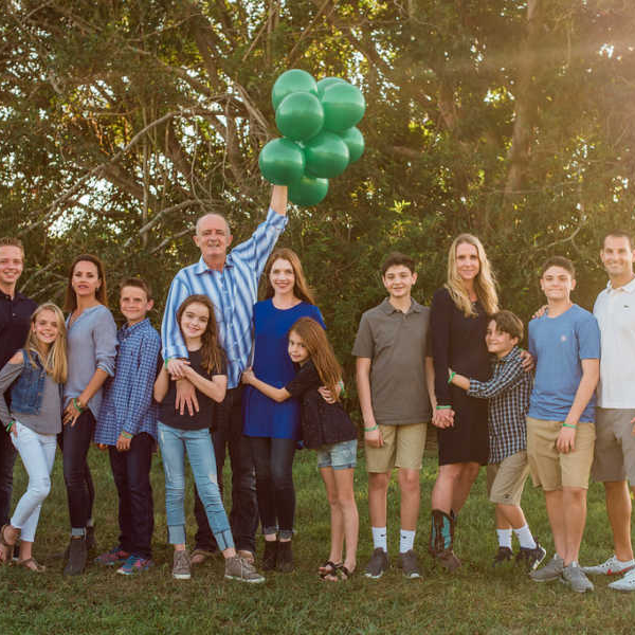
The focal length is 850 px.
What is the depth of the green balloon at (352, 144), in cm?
578.9
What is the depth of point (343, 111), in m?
5.449
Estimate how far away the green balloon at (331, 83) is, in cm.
558.2
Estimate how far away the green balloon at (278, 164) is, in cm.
531.2
